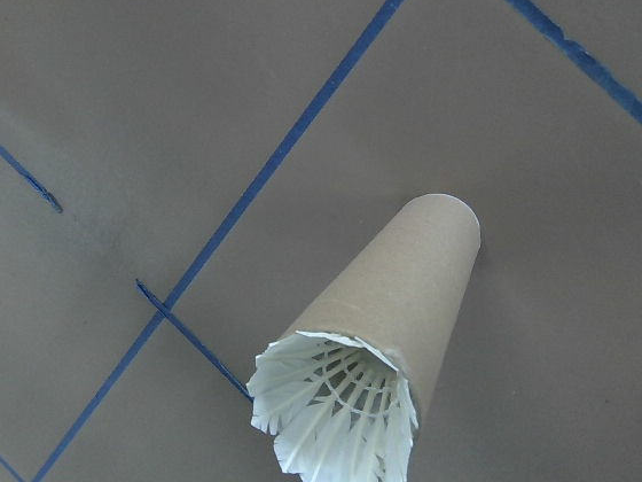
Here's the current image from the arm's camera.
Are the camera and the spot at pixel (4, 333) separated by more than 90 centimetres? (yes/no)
No.

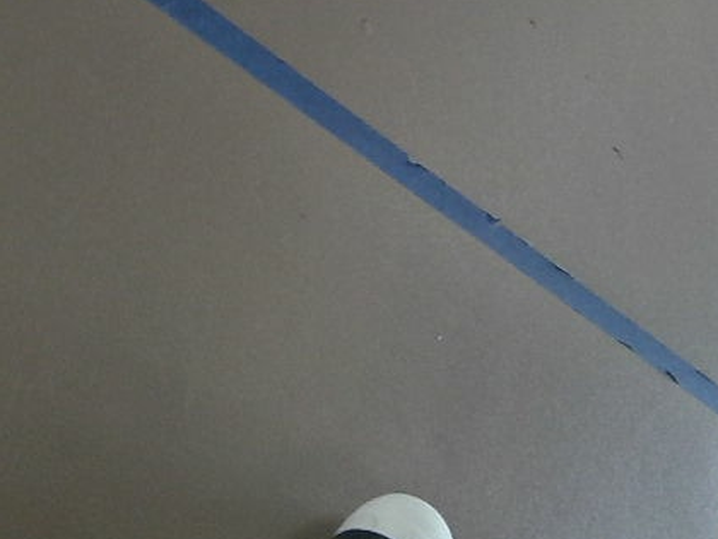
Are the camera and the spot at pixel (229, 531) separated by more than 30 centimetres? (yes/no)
No.

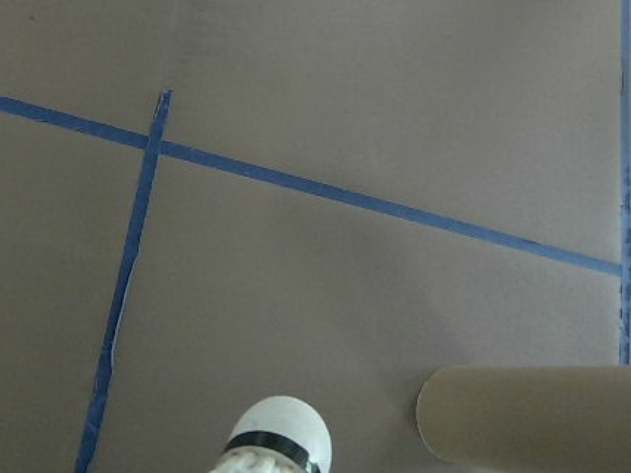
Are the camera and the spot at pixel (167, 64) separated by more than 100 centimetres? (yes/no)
No.

